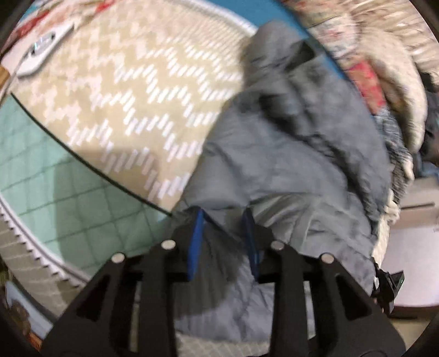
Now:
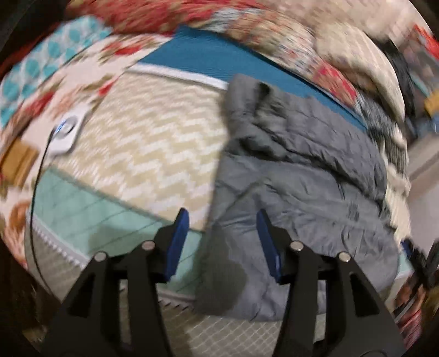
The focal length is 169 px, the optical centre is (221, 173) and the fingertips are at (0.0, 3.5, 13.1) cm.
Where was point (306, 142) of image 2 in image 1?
[337, 131]
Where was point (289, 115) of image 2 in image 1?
[326, 91]
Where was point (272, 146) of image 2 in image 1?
[301, 118]
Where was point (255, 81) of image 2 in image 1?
[298, 37]
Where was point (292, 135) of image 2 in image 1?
[324, 116]
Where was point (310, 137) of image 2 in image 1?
[341, 127]
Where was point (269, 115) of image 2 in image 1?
[307, 80]
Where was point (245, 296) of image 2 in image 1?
[219, 313]
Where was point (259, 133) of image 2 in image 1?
[291, 95]
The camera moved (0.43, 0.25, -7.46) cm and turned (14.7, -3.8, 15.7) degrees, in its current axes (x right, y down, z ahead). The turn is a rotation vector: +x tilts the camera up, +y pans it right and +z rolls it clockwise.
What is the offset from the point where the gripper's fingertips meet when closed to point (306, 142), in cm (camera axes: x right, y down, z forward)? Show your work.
Same point in image 1: (337, 131)
Lens distortion: too large to triangulate
Estimated depth ≈ 26.2 cm
Right of the camera ≈ 14.7 cm
Down from the camera ≈ -5.4 cm
From the fingertips = (right, down, depth) - fingertips = (14.7, -5.4, 26.2) - (0.0, 3.5, 13.1) = (14.7, -8.9, 13.1) cm
Is that point where the fingertips would close? no
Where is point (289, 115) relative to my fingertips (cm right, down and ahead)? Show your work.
Same point in image 1: (326, 91)
Lens distortion: too large to triangulate
Estimated depth ≈ 26.6 cm
Right of the camera ≈ 11.9 cm
Down from the camera ≈ -10.1 cm
From the fingertips = (right, down, depth) - fingertips = (11.9, -10.1, 26.6) - (0.0, 3.5, 13.1) = (11.9, -13.6, 13.5) cm
Is that point where the fingertips would close? no
